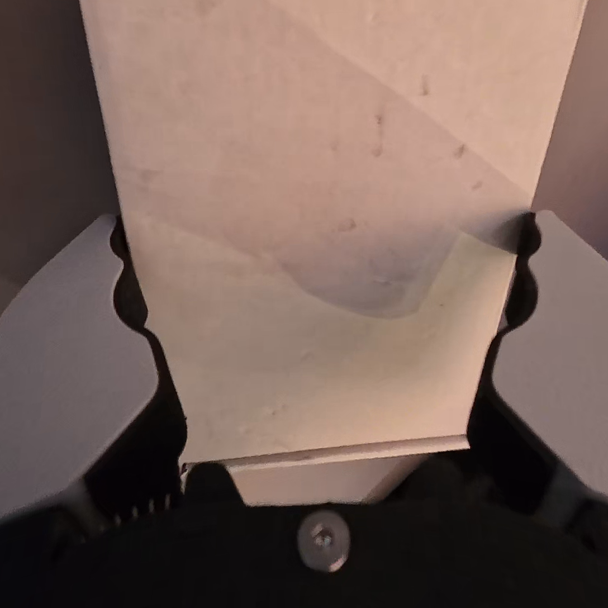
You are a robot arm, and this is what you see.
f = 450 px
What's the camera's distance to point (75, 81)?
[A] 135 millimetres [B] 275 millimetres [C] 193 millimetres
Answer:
A
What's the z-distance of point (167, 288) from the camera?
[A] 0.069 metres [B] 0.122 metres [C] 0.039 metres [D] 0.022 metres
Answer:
B
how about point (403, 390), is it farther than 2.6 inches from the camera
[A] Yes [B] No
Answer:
A
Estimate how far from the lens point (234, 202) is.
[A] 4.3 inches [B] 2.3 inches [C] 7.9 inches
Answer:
A
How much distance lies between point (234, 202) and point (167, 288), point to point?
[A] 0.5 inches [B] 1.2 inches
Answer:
B
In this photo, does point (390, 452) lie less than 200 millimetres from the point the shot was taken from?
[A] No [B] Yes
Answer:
B
